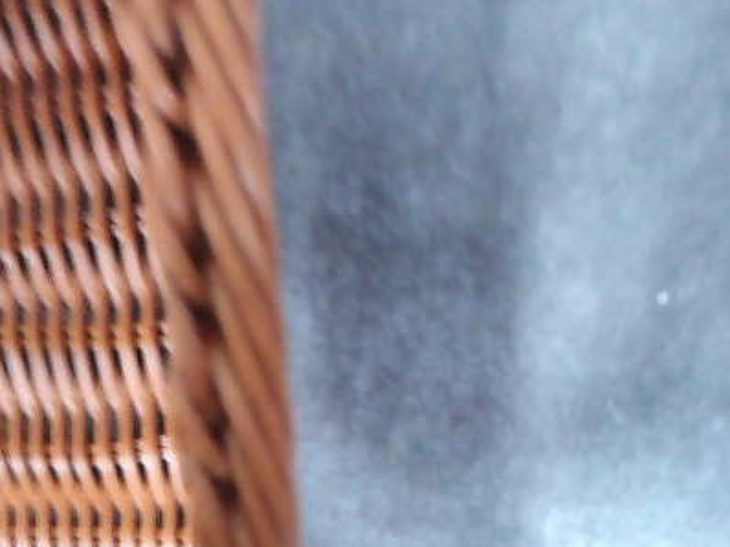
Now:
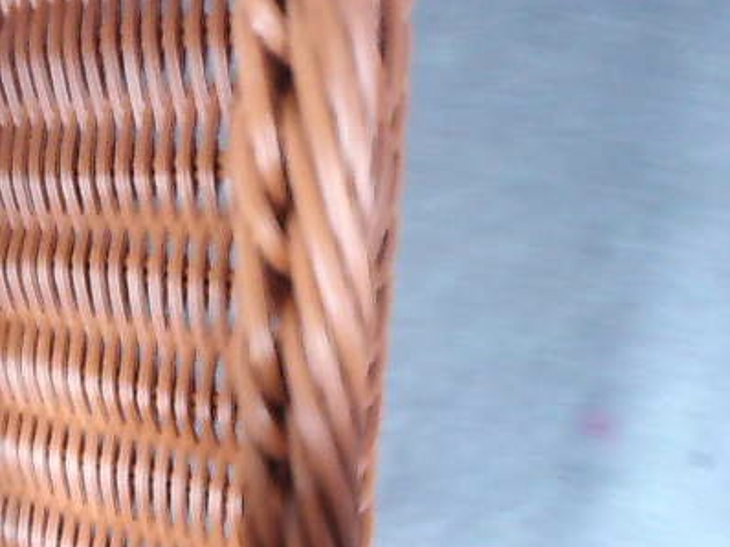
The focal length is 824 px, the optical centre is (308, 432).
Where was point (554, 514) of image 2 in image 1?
out of view
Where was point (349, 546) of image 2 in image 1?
moved
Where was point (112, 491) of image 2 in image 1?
out of view
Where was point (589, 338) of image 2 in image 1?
out of view
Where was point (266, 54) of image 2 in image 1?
moved
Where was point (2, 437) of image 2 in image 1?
out of view
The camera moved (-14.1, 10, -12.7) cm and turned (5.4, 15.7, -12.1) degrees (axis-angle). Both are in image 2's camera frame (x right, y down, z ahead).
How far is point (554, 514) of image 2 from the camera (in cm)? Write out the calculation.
Same point in image 1: out of view, so can't triangulate
Depth ≈ 30.7 cm
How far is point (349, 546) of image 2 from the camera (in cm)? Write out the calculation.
Same point in image 1: it moved, so can't triangulate
Depth ≈ 9.8 cm
